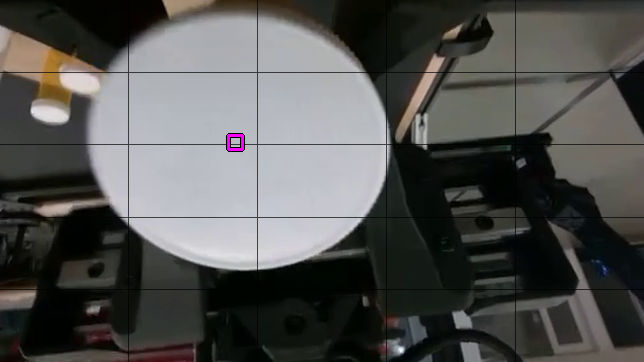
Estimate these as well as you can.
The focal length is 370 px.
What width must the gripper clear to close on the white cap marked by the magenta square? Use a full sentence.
The width across the white cap marked by the magenta square works out to 46 millimetres.
